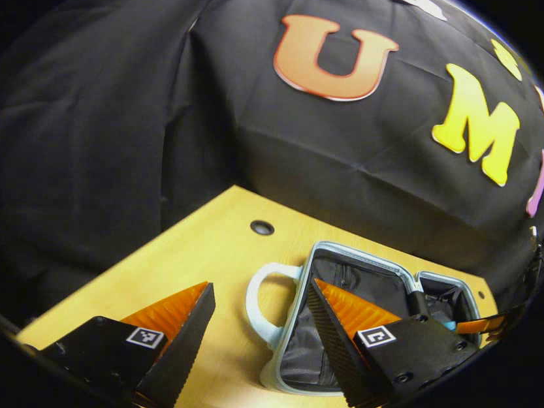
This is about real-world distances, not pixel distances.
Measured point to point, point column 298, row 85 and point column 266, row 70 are 9.0cm apart.
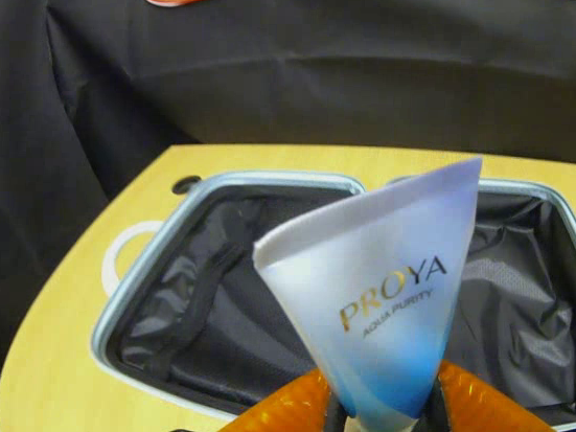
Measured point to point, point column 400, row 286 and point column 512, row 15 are 47.7cm apart.
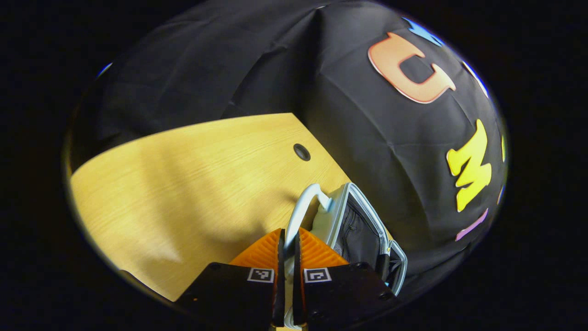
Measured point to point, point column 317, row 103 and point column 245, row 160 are 29.7cm apart.
